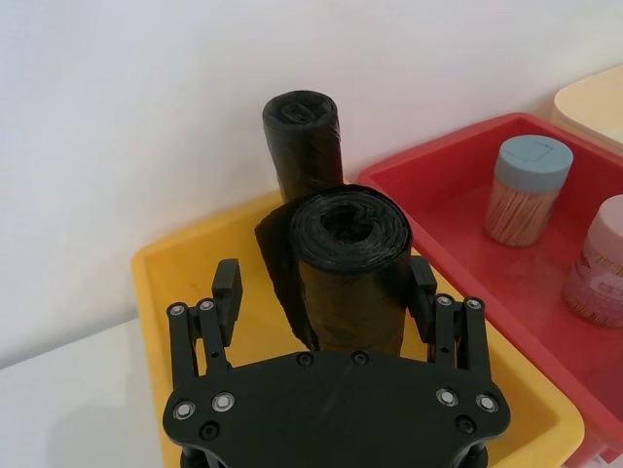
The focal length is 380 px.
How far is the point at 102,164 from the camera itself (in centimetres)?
26.3

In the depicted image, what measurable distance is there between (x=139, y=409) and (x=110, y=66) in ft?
0.764

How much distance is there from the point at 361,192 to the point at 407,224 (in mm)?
26

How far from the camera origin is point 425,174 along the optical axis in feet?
1.159

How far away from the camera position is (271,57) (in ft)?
0.843

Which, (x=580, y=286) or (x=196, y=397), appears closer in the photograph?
(x=196, y=397)

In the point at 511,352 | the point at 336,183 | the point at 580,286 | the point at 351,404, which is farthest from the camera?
the point at 580,286

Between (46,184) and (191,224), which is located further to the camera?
(191,224)

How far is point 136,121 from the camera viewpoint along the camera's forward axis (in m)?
0.253

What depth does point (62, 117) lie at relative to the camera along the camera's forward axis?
235 mm

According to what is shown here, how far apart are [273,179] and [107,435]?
22.4 centimetres

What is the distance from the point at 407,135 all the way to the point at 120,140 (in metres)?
0.233

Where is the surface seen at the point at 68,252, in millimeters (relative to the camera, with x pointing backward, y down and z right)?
(-293, 14, -187)

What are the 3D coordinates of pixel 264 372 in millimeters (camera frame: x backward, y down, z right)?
(-111, 40, -13)

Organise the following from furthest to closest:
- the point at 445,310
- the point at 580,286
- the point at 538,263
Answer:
the point at 538,263 > the point at 580,286 > the point at 445,310

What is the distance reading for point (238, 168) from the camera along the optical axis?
0.304 meters

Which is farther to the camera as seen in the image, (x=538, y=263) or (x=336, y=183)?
(x=538, y=263)

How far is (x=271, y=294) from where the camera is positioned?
33.4 centimetres

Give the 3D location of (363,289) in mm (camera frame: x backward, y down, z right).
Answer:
(-131, 19, 18)

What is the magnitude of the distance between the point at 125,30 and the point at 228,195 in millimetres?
135

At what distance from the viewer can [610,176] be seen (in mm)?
294

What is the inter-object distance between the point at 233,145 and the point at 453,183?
0.712 ft

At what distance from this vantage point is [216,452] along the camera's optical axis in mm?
92
